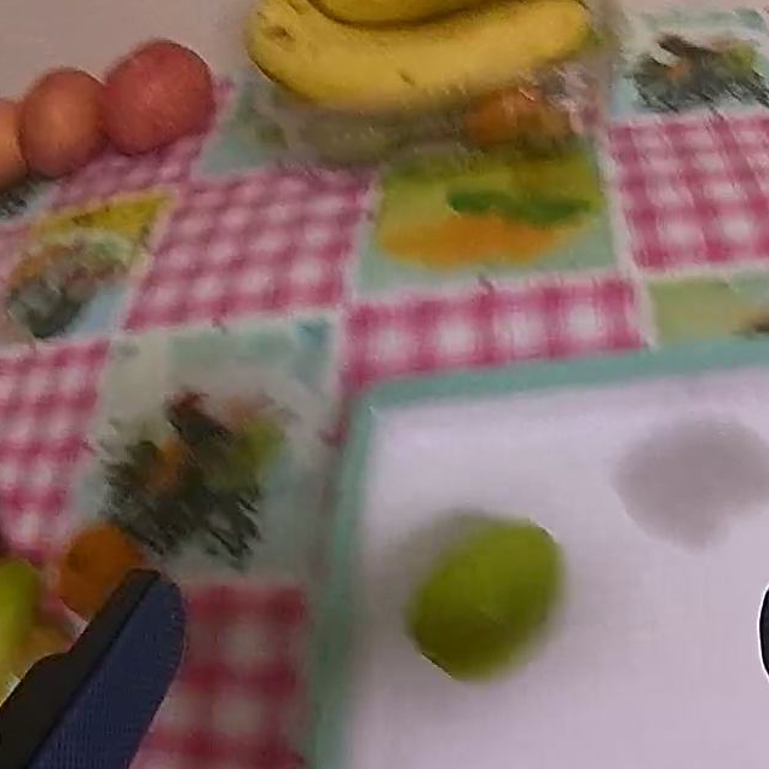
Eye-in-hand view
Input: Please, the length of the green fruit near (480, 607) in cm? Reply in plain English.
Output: At full length, the green fruit near (480, 607) measures close to 4.9 cm.
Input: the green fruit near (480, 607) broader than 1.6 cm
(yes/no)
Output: Yes.
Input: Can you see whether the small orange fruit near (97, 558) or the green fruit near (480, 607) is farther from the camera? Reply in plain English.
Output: In terms of distance to the camera, between the small orange fruit near (97, 558) and the green fruit near (480, 607) the larger belongs to the small orange fruit.
